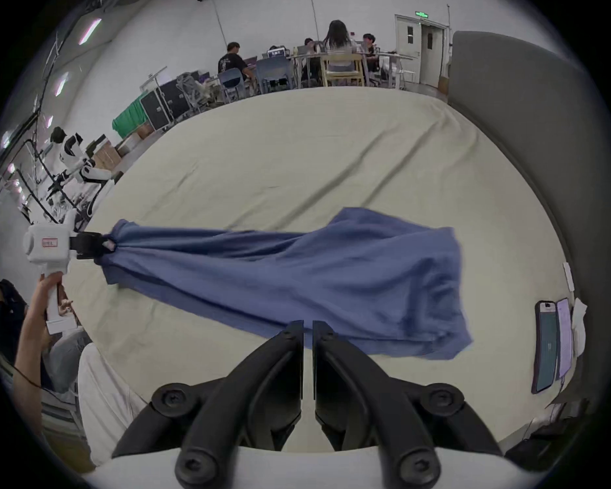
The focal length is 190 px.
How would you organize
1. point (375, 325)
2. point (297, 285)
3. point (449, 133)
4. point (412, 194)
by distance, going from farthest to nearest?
point (449, 133) > point (412, 194) > point (297, 285) > point (375, 325)

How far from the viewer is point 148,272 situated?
0.249 meters

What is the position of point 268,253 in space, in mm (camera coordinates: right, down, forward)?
(-52, 13, 259)

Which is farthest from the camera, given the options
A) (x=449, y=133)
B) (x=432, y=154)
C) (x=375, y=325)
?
(x=449, y=133)

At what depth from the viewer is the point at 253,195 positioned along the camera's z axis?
1.115ft

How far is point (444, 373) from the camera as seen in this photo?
14.0cm

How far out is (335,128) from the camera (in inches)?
18.13

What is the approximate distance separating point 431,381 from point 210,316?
0.906 feet

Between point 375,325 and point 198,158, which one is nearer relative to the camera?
point 375,325

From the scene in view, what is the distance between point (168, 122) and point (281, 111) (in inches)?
199.38

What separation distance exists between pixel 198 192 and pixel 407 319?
1.543 feet

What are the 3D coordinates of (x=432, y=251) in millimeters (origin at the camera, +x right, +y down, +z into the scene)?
(165, 9, 207)

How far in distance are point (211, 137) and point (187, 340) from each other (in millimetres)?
727

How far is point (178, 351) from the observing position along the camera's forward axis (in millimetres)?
196

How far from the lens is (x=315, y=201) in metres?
0.305

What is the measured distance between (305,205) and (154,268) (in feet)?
0.930

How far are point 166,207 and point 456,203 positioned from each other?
25.50 inches

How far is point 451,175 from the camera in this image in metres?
0.306

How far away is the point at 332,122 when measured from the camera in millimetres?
490

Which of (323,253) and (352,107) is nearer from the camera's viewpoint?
(323,253)

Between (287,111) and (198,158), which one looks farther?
(287,111)

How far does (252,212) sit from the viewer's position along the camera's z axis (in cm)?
31.3

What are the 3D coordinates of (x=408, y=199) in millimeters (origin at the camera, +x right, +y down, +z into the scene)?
(176, -77, 282)
